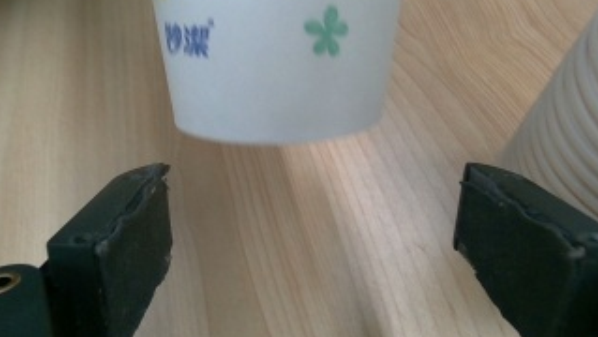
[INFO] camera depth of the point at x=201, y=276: 17 centimetres
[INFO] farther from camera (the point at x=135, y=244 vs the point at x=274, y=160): the point at x=274, y=160
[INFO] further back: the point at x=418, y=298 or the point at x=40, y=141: the point at x=40, y=141
